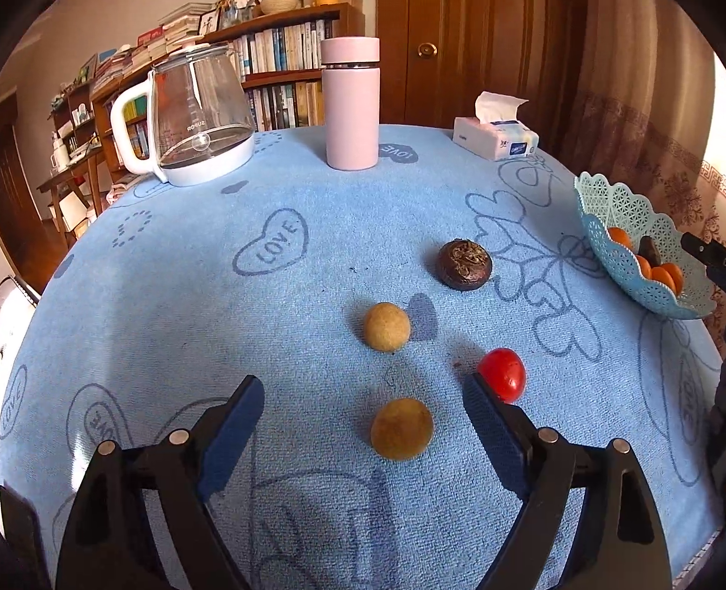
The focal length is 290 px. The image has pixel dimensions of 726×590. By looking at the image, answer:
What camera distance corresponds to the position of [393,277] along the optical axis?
0.20 m

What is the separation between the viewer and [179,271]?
0.641 feet

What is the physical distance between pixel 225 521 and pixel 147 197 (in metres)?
0.38

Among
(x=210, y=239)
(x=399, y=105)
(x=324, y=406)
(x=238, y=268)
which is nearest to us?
(x=324, y=406)

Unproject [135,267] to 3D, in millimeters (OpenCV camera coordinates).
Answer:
(-202, -26, 196)

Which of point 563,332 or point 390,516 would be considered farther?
point 563,332

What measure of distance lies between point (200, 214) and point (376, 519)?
290 millimetres

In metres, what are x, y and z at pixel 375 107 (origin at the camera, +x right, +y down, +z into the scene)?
(0.014, -0.210, 0.273)

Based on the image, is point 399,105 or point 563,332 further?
point 399,105

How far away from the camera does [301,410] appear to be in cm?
13.2

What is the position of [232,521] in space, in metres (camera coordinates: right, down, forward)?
(-0.059, 0.101, 0.088)

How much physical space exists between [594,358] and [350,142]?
1.027 feet

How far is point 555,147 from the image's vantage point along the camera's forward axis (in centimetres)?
89.7

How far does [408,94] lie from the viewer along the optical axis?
3.072 feet

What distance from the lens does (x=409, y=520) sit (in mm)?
94

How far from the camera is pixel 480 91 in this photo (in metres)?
0.85

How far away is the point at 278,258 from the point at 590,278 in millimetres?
268

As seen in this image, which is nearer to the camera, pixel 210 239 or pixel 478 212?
pixel 210 239

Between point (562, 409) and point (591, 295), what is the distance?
0.12m

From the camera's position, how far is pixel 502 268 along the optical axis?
20.3 cm

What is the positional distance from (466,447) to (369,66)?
1.099ft

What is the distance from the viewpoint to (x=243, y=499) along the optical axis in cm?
9.7

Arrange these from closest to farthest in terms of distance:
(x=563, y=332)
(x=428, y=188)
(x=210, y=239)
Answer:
(x=563, y=332) < (x=210, y=239) < (x=428, y=188)
